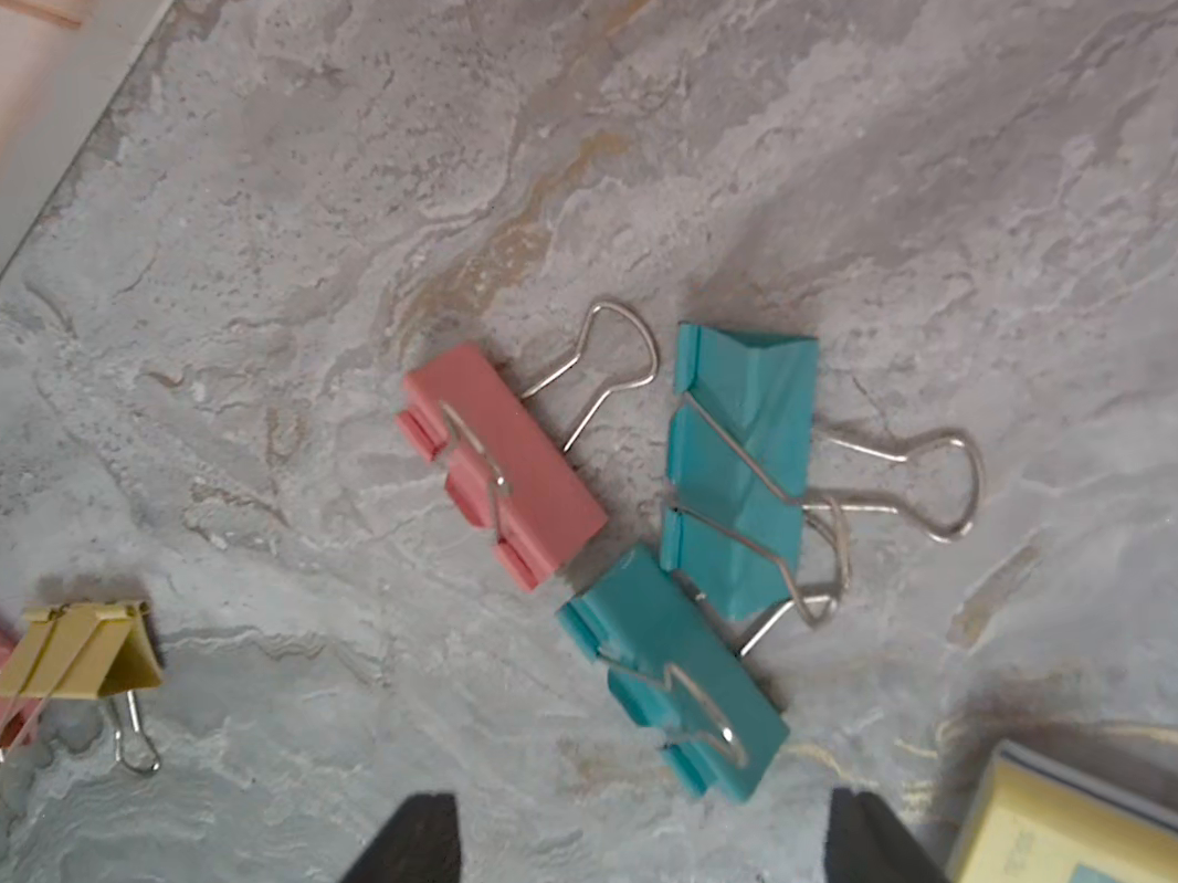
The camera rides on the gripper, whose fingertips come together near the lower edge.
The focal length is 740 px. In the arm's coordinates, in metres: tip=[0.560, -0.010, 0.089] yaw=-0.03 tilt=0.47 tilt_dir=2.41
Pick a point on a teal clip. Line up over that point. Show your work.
Teal clip: at (680, 682)
Going straight down, the gripper lands at: (767, 618)
Gap right in the image: about -0.017 m
Gap up in the image: about -0.014 m
Image right, in the arm's axes = (cos(yaw), sin(yaw)) = (cos(-0.03), sin(-0.03)) = (1.000, -0.030)
Image up, in the arm's axes = (-sin(yaw), cos(yaw)) = (0.030, 1.000)
Move = gap right * image right + gap up * image up = -0.017 * (1.000, -0.030) + (-0.014) * (0.030, 1.000) = (-0.017, -0.013) m
New position = tip + move = (0.560, -0.010) + (-0.017, -0.013) = (0.543, -0.023) m
Length of the move = sqrt((-0.017)^2 + (-0.013)^2) = 0.021 m
Already lined up (within 0.02 m)? 0.021 >= 0.02, so no
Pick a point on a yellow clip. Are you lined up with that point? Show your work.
Yellow clip: at (83, 654)
Going straight down, the gripper lands at: (767, 618)
Gap right in the image: about -0.206 m
Gap up in the image: about -0.042 m
Image right, in the arm's axes = (cos(yaw), sin(yaw)) = (cos(-0.03), sin(-0.03)) = (1.000, -0.030)
Image up, in the arm's axes = (-sin(yaw), cos(yaw)) = (0.030, 1.000)
Move = gap right * image right + gap up * image up = -0.206 * (1.000, -0.030) + (-0.042) * (0.030, 1.000) = (-0.207, -0.036) m
New position = tip + move = (0.560, -0.010) + (-0.207, -0.036) = (0.353, -0.046) m
Length of the move = sqrt((-0.207)^2 + (-0.036)^2) = 0.210 m
Lined up (within 0.02 m)? 0.210 >= 0.02, so no
